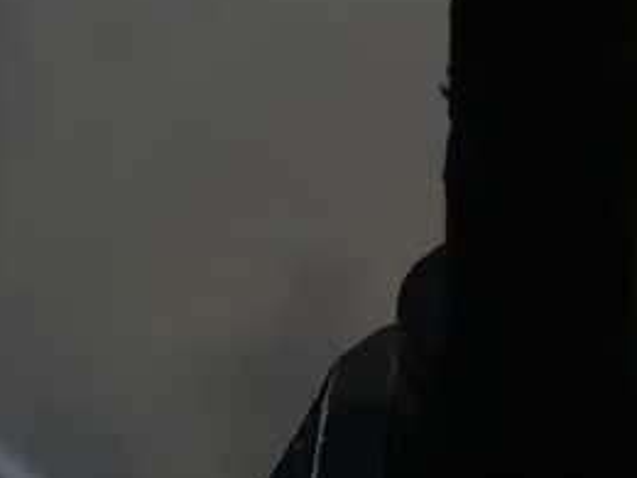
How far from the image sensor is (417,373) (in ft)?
0.237

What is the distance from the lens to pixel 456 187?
0.216 feet

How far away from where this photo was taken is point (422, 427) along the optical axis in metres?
0.072

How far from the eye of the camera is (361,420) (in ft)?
0.263

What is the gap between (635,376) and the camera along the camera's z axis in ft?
0.218

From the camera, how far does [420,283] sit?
73 millimetres

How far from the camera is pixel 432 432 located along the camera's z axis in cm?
7.1
